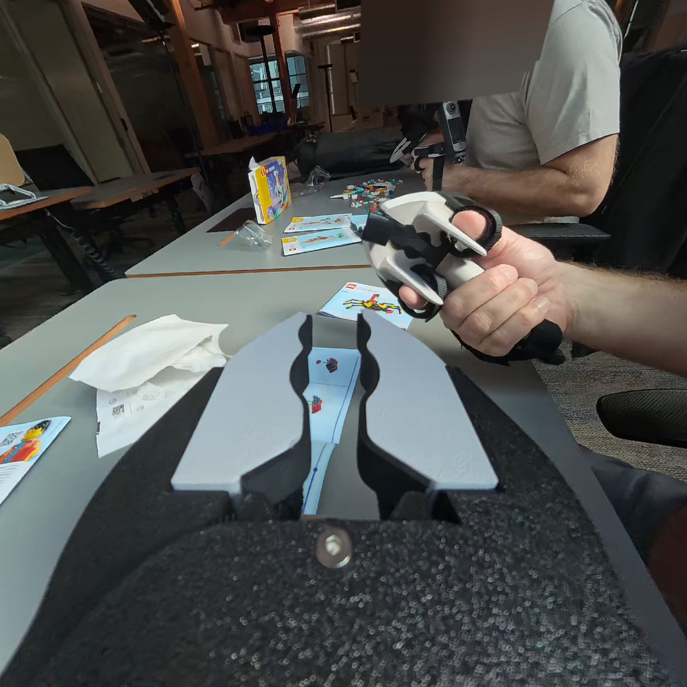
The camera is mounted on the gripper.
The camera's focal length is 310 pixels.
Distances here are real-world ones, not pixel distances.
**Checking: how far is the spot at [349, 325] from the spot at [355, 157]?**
Around 3.6 feet.

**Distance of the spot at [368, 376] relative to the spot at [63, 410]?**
Around 1.4 feet.

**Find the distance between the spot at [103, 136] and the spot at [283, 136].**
Around 8.3 feet.

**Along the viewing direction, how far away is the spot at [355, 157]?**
Around 4.1 feet.

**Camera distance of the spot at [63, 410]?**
Around 1.1 feet.

